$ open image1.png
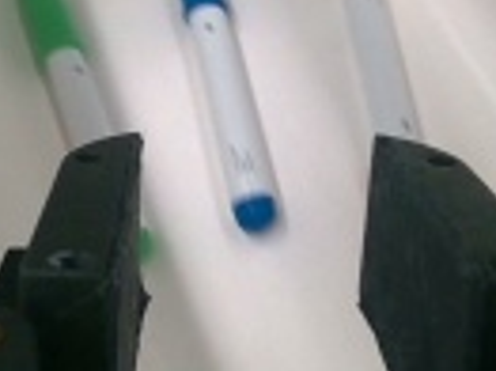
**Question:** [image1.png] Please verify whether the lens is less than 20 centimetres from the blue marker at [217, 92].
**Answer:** No.

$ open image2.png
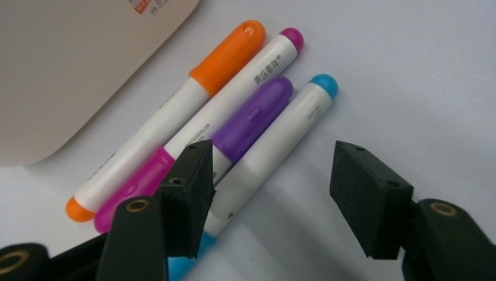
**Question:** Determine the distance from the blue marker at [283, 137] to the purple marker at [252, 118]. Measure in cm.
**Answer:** It's about 1.7 centimetres.

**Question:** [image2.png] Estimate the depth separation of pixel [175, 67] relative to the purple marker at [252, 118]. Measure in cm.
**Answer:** Close to 3.2 centimetres.

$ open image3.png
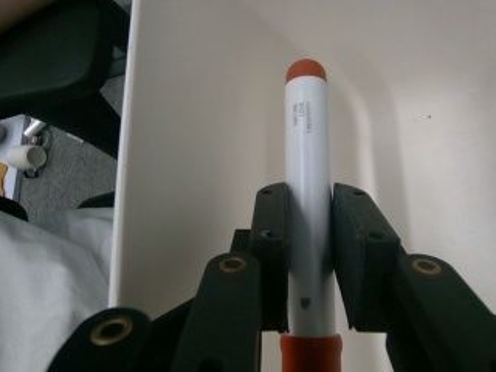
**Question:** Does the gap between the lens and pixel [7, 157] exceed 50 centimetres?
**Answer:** Yes.

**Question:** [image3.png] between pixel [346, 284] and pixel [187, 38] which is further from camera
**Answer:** My answer is pixel [187, 38].

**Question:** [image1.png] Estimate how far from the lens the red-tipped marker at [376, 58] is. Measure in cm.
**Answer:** About 30.6 centimetres from the camera.

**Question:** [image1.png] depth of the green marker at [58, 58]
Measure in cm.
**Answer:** Close to 30.3 centimetres.

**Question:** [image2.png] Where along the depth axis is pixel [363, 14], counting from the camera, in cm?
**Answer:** I'd estimate 14.3 centimetres.

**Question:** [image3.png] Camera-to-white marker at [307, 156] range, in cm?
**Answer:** Roughly 9.9 centimetres from the viewpoint.

